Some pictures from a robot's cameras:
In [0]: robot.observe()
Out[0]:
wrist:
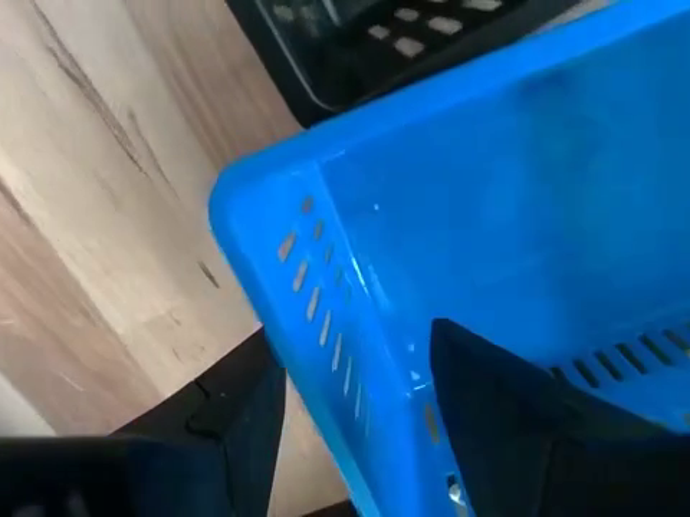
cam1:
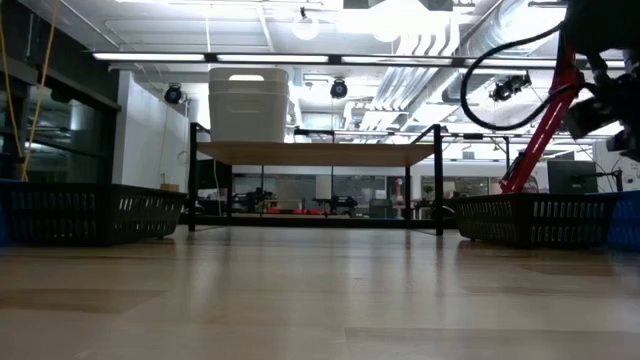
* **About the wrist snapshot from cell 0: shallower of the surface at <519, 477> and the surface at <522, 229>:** The surface at <519, 477>
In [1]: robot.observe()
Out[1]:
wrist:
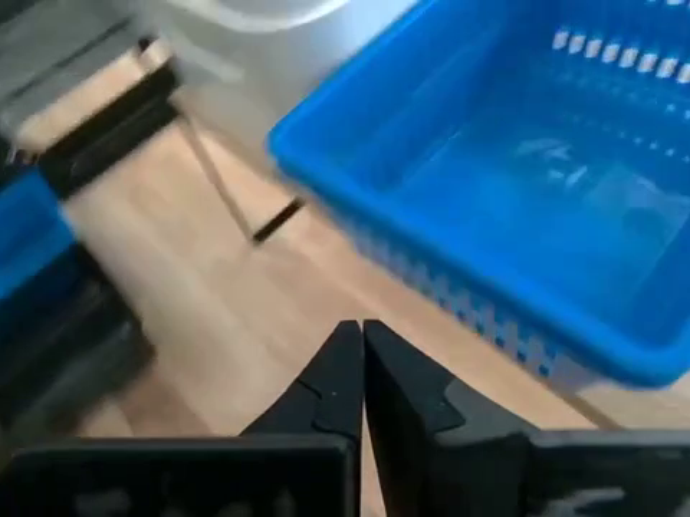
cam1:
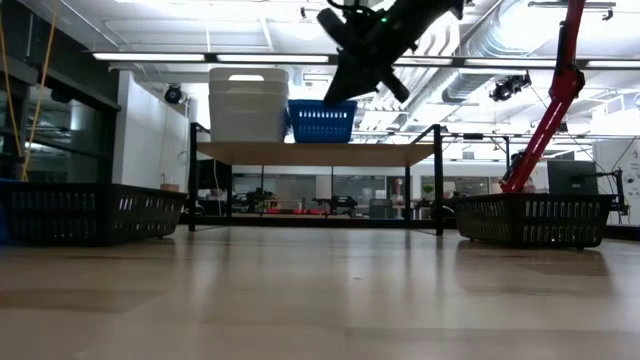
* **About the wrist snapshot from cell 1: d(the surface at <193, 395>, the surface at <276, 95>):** 239 millimetres
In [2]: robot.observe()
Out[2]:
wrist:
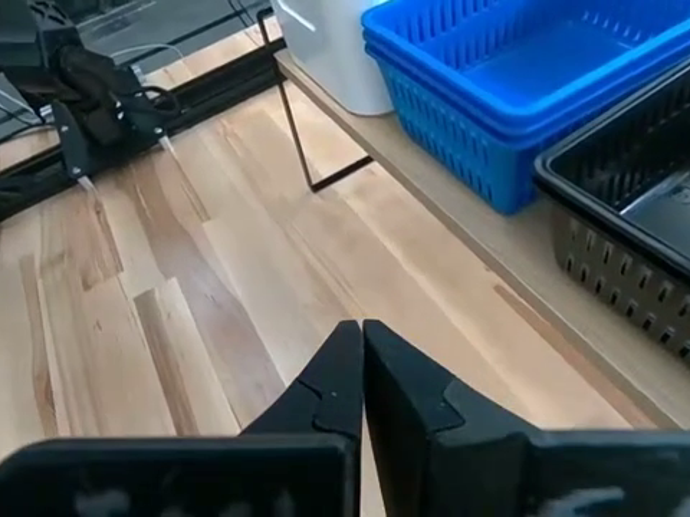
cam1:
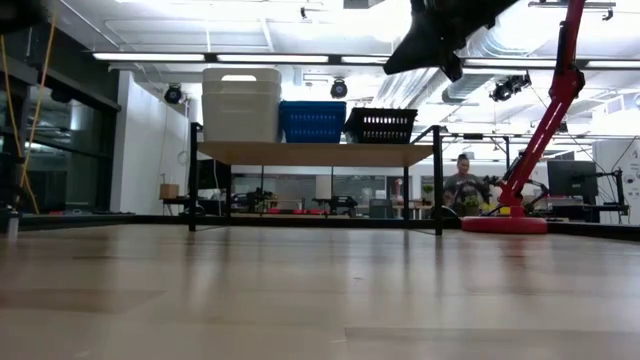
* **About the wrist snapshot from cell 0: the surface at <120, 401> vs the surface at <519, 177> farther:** The surface at <120, 401>
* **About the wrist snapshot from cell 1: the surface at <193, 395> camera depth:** 329 millimetres
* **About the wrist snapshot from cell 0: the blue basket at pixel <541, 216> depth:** 139 millimetres
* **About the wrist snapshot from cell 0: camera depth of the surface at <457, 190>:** 134 millimetres
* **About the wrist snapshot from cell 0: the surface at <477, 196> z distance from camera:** 135 millimetres
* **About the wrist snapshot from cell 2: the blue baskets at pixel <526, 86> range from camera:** 268 millimetres
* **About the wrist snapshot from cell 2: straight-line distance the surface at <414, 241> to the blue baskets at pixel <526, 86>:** 180 millimetres
